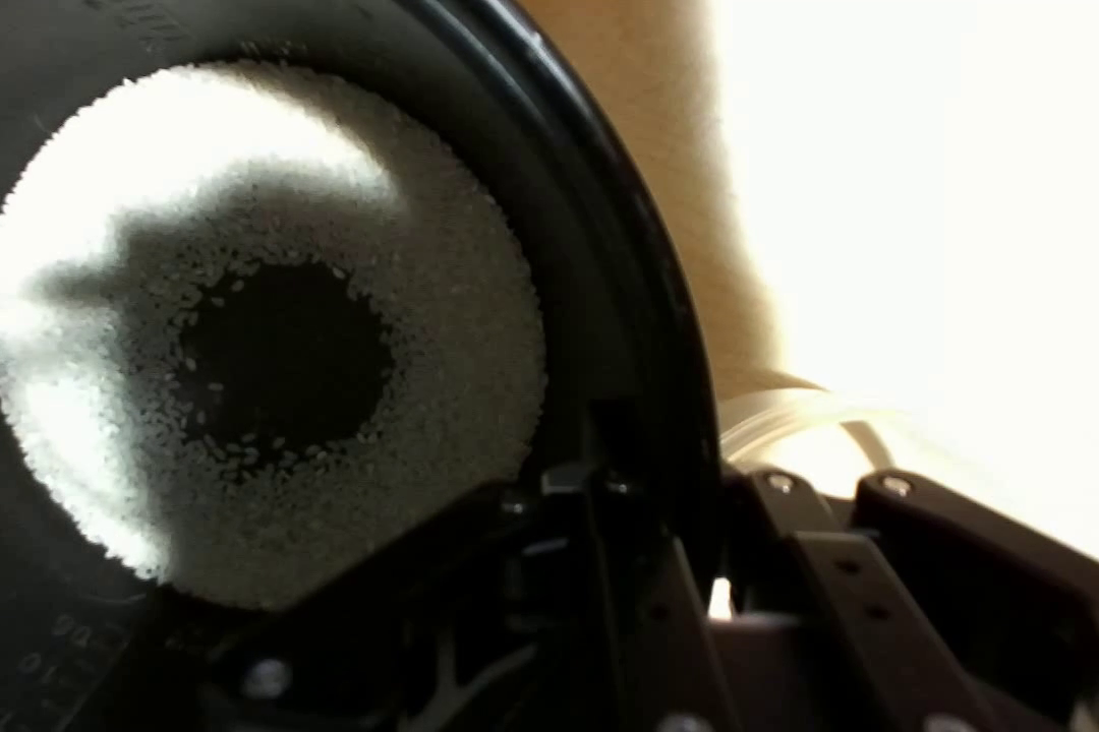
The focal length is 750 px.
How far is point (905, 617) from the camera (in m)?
0.087
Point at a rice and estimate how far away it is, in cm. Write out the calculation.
Position in the image: (232, 522)
Edge pixels: (21, 447), (481, 188)
Apparent size = √((481 − 21)² + (447 − 188)²) = 528 px
Physical size ≈ 16.0 cm
Depth = focal length × physical size / apparent size = 750 × 16.0 / 528 = 22.7 cm
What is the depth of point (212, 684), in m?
0.082
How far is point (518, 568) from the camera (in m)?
0.118
